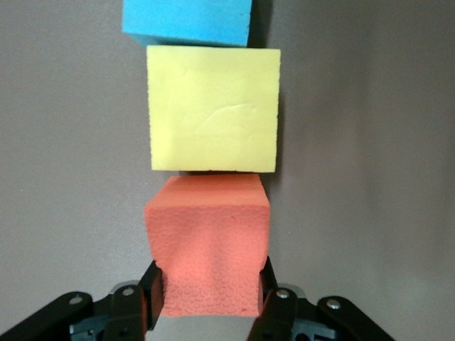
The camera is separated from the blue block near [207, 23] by 12.6 centimeters.
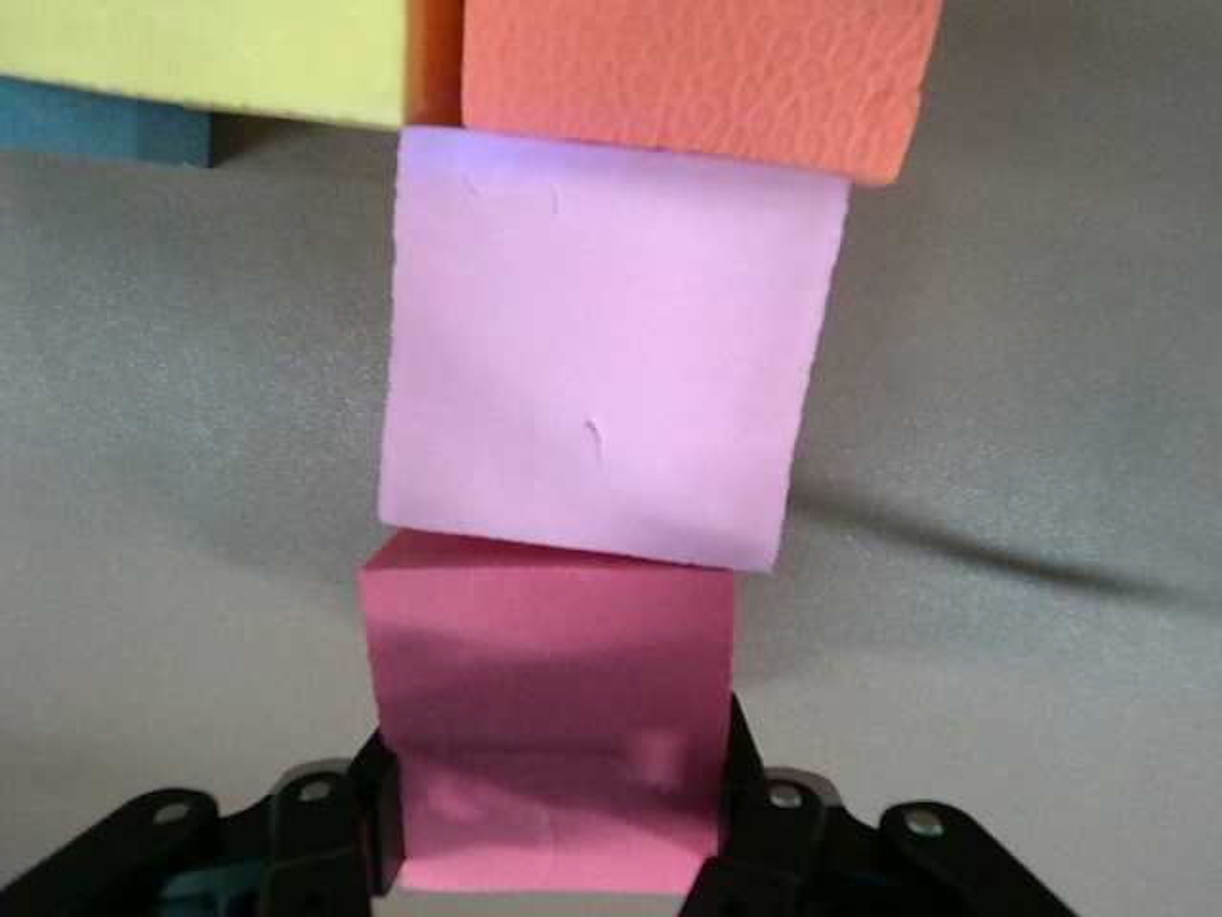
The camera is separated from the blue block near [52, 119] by 11.6 centimeters.
